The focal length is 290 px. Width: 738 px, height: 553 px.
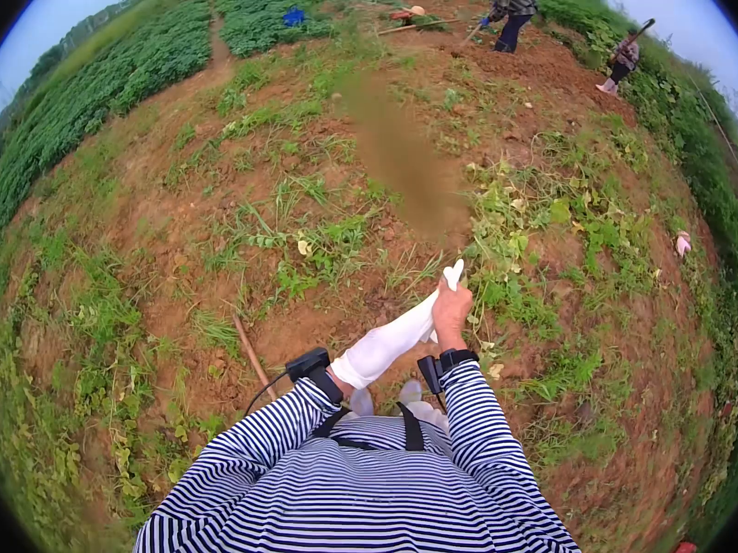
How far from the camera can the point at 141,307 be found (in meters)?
1.320

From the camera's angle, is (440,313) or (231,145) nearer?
(440,313)

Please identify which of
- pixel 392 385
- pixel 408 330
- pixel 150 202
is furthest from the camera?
pixel 150 202

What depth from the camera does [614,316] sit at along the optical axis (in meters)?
1.187

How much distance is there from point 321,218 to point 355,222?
0.200 meters

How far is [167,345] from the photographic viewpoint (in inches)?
45.61

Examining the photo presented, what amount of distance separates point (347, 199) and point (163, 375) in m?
1.459

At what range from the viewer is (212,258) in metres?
1.350

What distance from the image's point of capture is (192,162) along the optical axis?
1.513 metres

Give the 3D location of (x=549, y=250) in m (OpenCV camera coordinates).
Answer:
(1.034, -0.147, 1.396)

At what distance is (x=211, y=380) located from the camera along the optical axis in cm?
117.8

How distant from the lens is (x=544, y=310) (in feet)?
4.044

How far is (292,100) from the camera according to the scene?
170.5 cm

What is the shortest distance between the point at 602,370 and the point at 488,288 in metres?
0.845

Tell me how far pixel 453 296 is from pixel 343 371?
0.230m

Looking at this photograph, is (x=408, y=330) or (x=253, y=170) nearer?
(x=408, y=330)

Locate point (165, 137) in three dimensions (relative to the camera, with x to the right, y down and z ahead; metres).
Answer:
(-1.600, -1.078, 1.602)

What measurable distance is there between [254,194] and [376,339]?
4.631 feet

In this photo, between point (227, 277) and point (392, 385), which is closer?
point (392, 385)

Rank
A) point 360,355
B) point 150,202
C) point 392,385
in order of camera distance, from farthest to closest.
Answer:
point 150,202 > point 392,385 > point 360,355

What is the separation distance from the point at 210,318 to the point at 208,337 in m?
0.113

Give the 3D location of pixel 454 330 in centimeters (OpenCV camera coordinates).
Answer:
(14.3, 9.0, 45.4)

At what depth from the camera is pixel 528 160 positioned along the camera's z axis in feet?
5.404
